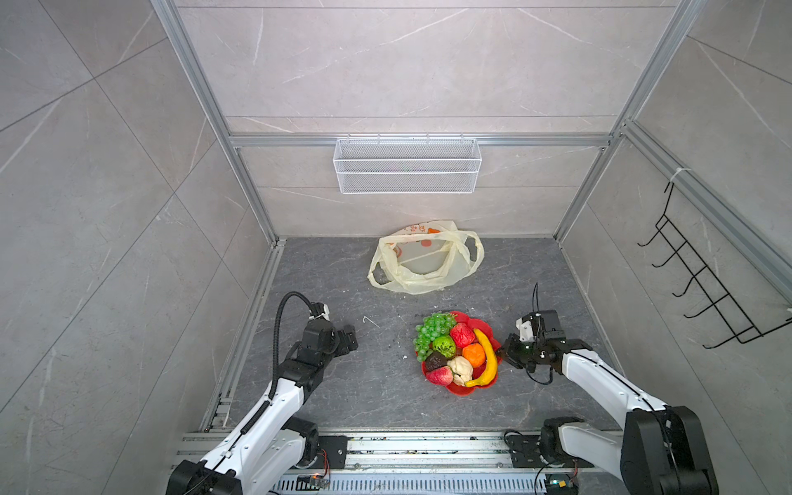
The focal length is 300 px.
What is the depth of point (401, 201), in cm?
112.0
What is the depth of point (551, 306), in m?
1.030
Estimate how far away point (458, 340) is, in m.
0.892
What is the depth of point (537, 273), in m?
1.120
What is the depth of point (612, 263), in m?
0.984
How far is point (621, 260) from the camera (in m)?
0.944
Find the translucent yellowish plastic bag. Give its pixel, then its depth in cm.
(427, 256), 116.1 cm
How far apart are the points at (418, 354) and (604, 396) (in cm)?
45.6
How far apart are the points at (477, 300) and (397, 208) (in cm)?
45.4
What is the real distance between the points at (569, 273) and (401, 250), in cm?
66.6
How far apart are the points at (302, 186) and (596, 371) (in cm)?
100.3
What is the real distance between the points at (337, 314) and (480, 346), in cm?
47.2
